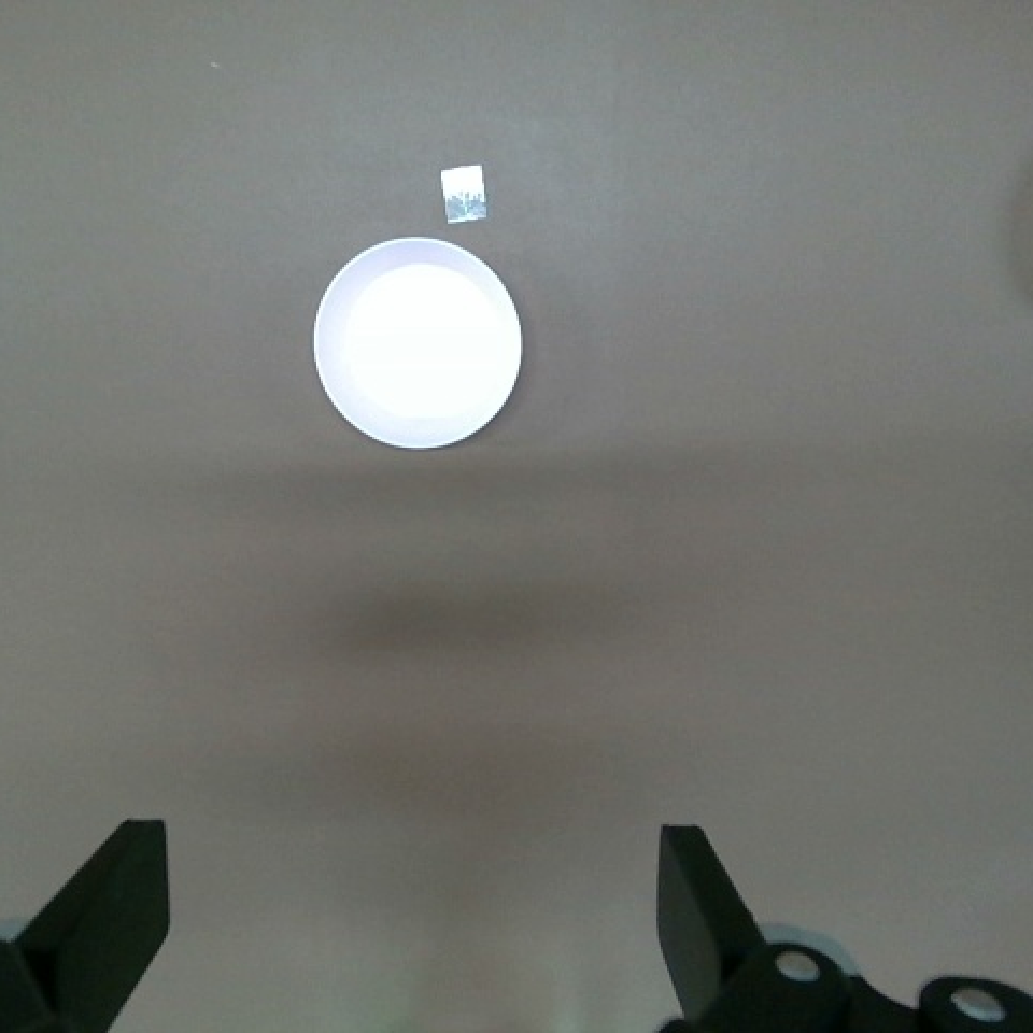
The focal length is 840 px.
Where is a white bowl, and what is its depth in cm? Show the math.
Location: (418, 345)
Edge pixels: (417, 237), (417, 448)
Apparent span = 448 - 237 = 211 px
Actual span ~ 12.7 cm
Depth = focal length * actual span / apparent span = 840 * 12.7 / 211 = 50.6 cm
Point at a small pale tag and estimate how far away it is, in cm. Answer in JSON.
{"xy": [463, 196], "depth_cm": 49.5}
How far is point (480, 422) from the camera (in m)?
0.521
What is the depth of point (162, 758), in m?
0.588
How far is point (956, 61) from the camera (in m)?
0.471
